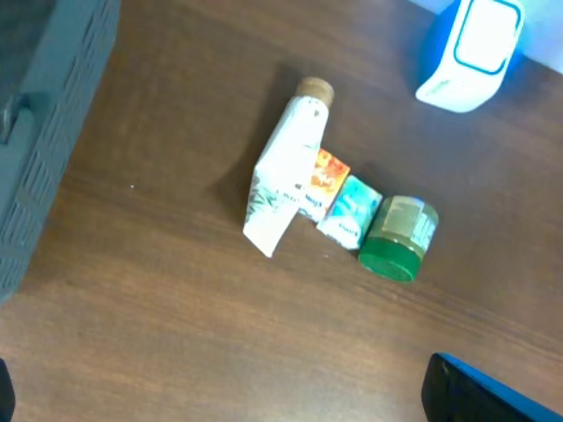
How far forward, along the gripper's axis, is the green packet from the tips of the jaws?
It's 37.1 centimeters.
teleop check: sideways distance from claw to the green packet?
Approximately 14.2 centimeters right.
